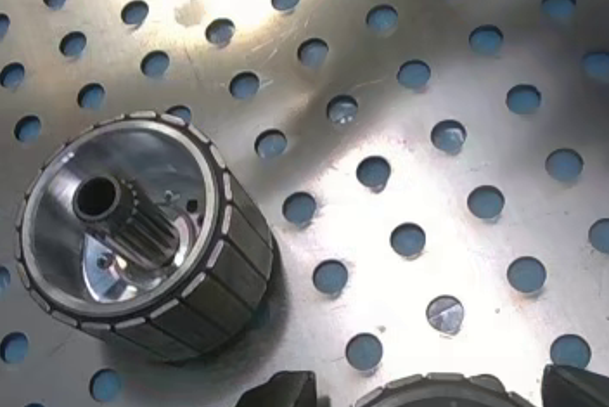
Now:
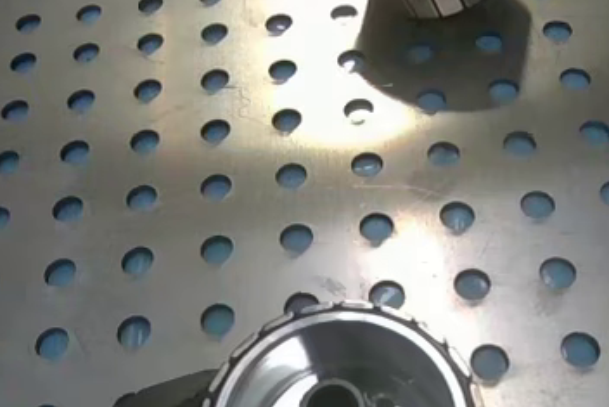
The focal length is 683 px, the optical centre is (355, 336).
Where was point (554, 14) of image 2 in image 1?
out of view
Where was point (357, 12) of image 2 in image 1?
out of view
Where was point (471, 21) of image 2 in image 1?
out of view
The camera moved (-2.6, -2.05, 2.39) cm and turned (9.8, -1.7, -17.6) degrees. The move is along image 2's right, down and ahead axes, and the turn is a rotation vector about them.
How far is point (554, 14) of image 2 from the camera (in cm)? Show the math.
In image 1: out of view, so can't triangulate
Depth by eye: about 14.7 cm
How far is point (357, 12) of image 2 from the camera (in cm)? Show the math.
In image 1: out of view, so can't triangulate
Depth by eye: about 15.4 cm
